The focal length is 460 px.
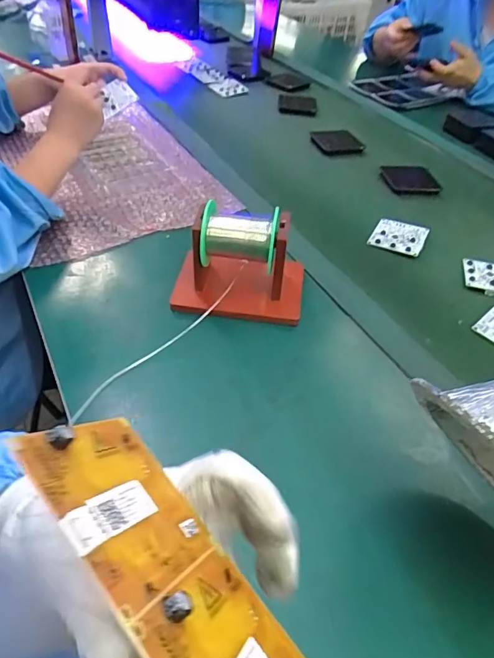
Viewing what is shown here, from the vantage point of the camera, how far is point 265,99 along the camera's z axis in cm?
101.2

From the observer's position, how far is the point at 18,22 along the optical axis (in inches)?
56.65

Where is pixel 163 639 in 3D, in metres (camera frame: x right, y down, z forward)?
(-0.025, 0.094, 0.140)

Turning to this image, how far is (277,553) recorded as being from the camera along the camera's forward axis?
0.666 feet

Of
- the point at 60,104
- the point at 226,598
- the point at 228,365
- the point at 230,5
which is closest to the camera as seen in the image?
the point at 226,598

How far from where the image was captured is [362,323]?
49.2cm

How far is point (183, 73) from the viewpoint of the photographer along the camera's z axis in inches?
44.71

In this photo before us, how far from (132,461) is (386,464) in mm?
252

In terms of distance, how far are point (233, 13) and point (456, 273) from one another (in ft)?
6.243

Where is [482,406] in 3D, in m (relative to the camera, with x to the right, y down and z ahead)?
(0.124, 0.041, 0.245)

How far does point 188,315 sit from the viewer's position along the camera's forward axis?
0.492 meters

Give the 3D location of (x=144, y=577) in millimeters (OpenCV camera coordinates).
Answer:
(-34, 82, 153)

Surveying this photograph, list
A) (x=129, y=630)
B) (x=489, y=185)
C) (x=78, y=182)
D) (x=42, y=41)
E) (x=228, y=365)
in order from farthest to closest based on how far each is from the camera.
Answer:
(x=42, y=41) → (x=489, y=185) → (x=78, y=182) → (x=228, y=365) → (x=129, y=630)

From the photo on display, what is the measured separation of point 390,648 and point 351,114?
940 mm

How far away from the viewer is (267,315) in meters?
0.491

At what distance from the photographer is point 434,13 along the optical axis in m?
1.130

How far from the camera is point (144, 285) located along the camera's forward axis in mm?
536

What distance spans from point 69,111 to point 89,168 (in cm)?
9.4

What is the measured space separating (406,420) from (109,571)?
1.067 feet

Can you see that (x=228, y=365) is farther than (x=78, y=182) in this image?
No

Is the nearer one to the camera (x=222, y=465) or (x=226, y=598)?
(x=226, y=598)

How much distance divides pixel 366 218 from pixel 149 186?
0.317 m

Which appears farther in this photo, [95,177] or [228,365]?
[95,177]
